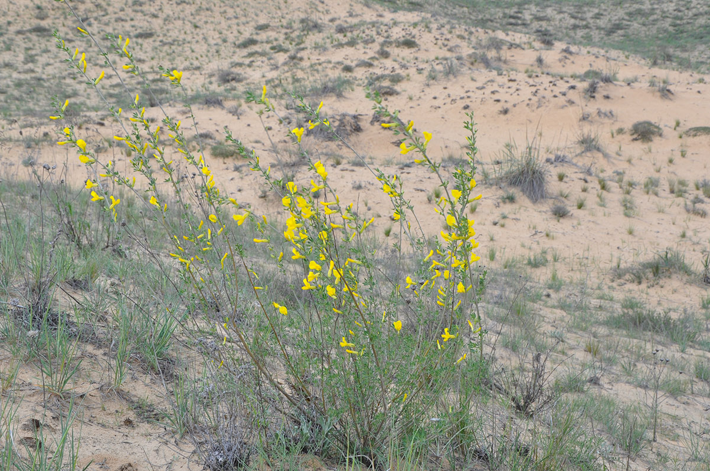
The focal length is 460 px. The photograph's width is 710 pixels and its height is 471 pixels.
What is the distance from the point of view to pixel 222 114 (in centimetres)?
1470

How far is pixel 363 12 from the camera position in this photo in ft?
85.7

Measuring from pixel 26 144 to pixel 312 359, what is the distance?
1195cm

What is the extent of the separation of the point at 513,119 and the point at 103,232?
11.9 metres

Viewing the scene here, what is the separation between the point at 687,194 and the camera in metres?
10.0

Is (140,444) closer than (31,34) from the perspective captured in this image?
Yes

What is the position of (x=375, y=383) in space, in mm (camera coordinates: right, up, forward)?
(82, -601, 1870)

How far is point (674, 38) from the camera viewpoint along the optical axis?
29.5 metres

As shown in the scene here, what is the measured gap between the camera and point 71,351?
210 cm

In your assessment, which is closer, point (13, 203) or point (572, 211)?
point (13, 203)

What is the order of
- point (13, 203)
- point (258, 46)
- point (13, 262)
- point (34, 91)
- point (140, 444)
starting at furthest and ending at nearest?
point (258, 46)
point (34, 91)
point (13, 203)
point (13, 262)
point (140, 444)

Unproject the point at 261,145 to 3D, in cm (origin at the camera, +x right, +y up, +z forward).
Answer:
(-248, 236, 1222)

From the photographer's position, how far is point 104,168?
1603mm

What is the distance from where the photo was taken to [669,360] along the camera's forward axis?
4.36m

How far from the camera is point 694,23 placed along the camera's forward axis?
30629mm

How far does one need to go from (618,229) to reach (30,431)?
924cm

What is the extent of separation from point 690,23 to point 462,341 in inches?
1500

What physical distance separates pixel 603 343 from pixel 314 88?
1374 cm

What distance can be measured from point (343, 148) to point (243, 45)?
14280 millimetres

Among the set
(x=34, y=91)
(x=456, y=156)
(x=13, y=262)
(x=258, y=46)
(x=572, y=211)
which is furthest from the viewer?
(x=258, y=46)

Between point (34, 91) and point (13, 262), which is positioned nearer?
point (13, 262)

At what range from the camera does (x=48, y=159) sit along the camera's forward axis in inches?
409

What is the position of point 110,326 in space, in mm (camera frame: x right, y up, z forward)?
(-1299, -482, 2392)
